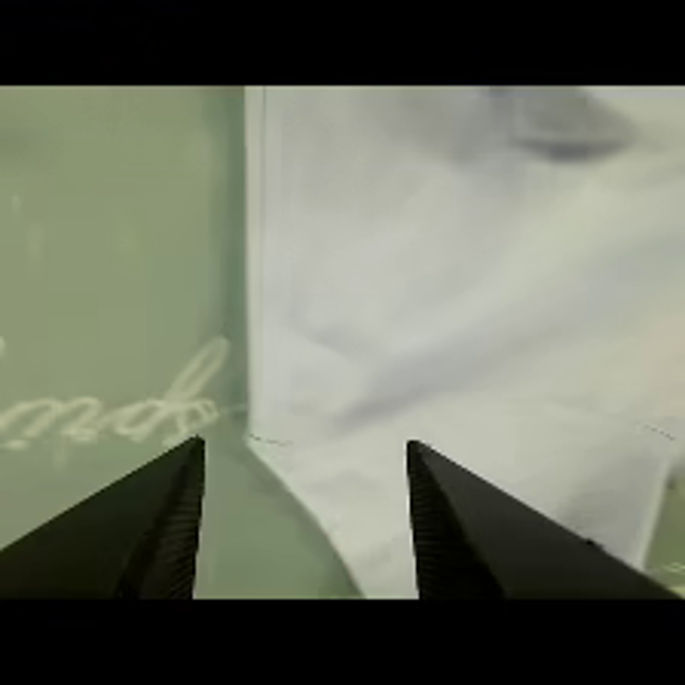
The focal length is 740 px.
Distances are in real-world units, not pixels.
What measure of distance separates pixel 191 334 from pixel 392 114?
87mm

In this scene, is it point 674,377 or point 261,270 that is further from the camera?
point 674,377

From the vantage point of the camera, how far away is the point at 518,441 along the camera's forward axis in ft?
1.03

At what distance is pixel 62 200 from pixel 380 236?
0.09 metres

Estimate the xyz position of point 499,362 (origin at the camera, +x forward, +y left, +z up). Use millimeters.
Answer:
(278, -68, -3)

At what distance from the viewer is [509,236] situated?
9.42 inches

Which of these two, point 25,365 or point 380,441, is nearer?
point 25,365

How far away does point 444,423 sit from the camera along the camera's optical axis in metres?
0.29

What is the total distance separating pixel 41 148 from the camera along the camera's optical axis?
17.5 cm

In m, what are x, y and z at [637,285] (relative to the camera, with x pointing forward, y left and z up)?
(0.275, -0.119, 0.026)

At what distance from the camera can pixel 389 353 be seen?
25.5 cm

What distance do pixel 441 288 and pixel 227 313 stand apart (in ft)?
0.24

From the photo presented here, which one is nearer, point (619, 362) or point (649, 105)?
point (649, 105)

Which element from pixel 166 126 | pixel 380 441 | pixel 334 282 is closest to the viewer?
pixel 166 126

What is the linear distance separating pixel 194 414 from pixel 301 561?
0.10 metres

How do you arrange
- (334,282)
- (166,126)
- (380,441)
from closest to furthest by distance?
(166,126)
(334,282)
(380,441)

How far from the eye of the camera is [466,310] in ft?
0.84

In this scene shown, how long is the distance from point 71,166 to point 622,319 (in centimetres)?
21.0

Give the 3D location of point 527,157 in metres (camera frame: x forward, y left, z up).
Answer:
(0.221, -0.063, 0.059)

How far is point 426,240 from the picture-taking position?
22.9 centimetres

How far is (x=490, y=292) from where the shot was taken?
9.94 inches

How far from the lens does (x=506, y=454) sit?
316 millimetres

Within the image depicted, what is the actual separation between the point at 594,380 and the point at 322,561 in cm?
13.9
